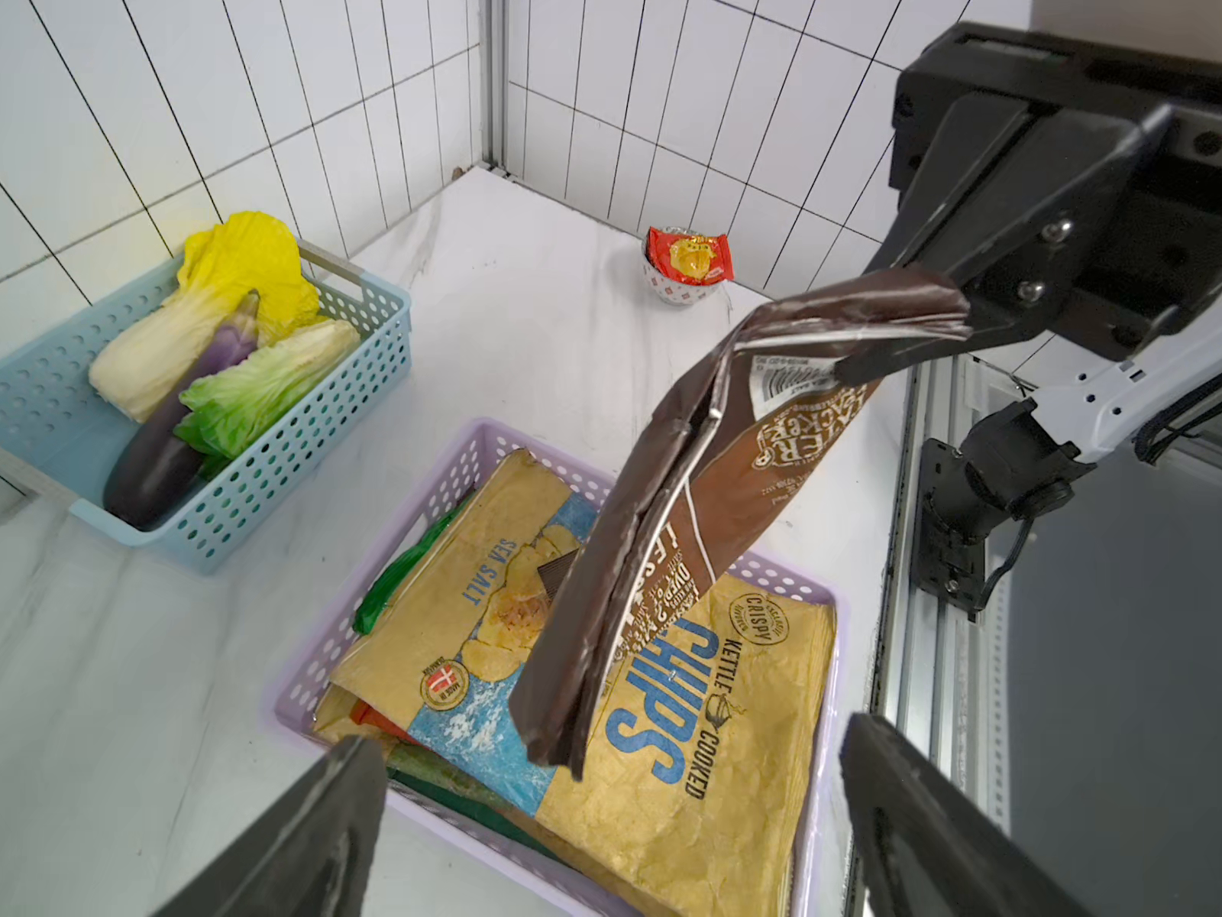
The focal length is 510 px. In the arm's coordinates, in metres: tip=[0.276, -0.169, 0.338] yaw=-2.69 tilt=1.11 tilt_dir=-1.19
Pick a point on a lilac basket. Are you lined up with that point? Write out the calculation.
Lilac basket: at (468, 460)
Spot straight below the gripper: (521, 830)
Offset right in the picture: about -0.062 m
Offset up in the picture: about 0.248 m
Picture right, in the arm's axes = (cos(yaw), sin(yaw)) = (cos(-2.69), sin(-2.69)) = (-0.900, -0.436)
Picture up, in the arm's axes = (-sin(yaw), cos(yaw)) = (0.436, -0.900)
Move = offset right * picture right + offset up * picture up = -0.062 * (-0.900, -0.436) + 0.248 * (0.436, -0.900) = (0.164, -0.196) m
Goal = tip + move = (0.276, -0.169) + (0.164, -0.196) = (0.440, -0.365) m
Distance to move = sqrt(0.164^2 + (-0.196)^2) = 0.256 m
Lined up (within 0.02 m)? 0.256 >= 0.02, so no
